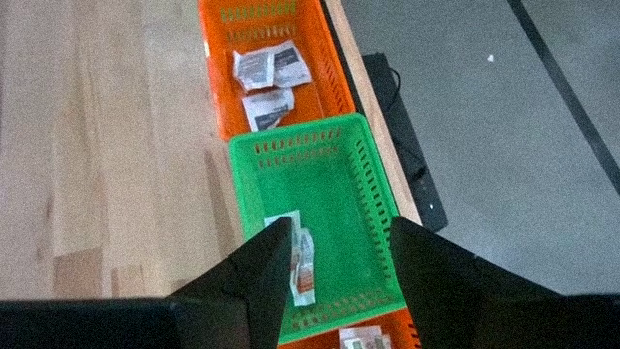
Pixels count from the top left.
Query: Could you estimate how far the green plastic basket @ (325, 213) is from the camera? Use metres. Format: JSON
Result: {"result_m": 0.288}
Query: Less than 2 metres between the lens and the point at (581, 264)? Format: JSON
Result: {"result": true}
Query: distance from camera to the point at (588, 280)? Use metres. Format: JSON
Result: {"result_m": 1.158}
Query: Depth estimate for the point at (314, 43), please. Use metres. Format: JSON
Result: {"result_m": 0.319}
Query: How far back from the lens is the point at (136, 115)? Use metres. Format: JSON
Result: {"result_m": 0.308}
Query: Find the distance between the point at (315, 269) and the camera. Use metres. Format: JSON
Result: {"result_m": 0.270}
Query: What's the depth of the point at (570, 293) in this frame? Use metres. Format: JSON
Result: {"result_m": 1.136}
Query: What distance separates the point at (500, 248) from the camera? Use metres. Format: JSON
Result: {"result_m": 1.170}
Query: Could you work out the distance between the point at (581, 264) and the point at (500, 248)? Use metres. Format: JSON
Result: {"result_m": 0.319}
